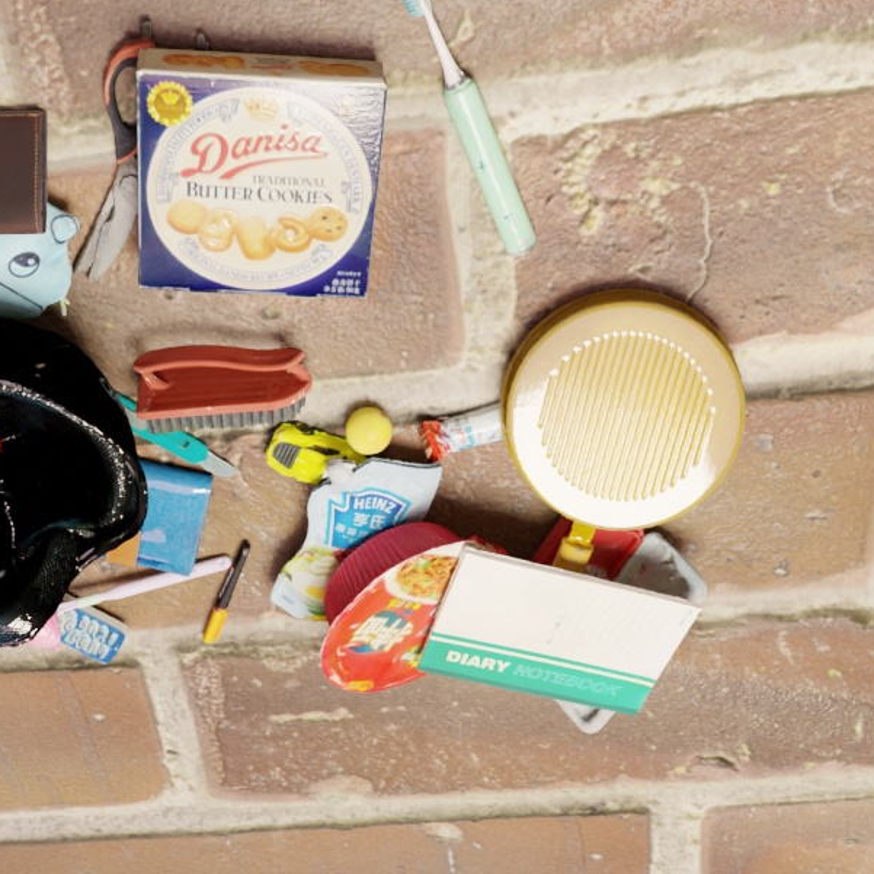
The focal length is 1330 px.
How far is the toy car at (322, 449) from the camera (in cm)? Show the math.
Edges: (272, 431), (363, 460)
Actual size across the line of sight ≈ 8.4 cm
Size in pixels = √((363 - 272)² + (460 - 431)²) = 96 px
Depth = focal length × actual size / size in pixels = 1330 × 8.4 / 96 = 116.4 cm
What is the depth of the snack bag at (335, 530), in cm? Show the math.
Edges: (438, 464), (289, 614)
Actual size across the line of sight ≈ 18.9 cm
Size in pixels = √((438 - 289)² + (614 - 464)²) = 211 px
Depth = focal length × actual size / size in pixels = 1330 × 18.9 / 211 = 119.1 cm
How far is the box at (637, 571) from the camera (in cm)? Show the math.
Edges: (565, 522), (565, 714)
Actual size across the line of sight ≈ 17.6 cm
Size in pixels = 714 - 522 = 192 px
Depth = focal length × actual size / size in pixels = 1330 × 17.6 / 192 = 121.9 cm
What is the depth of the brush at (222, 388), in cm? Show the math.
Edges: (137, 391), (310, 379)
Actual size across the line of sight ≈ 14.4 cm
Size in pixels = √((310 - 137)² + (391 - 379)²) = 173 px
Depth = focal length × actual size / size in pixels = 1330 × 14.4 / 173 = 110.7 cm
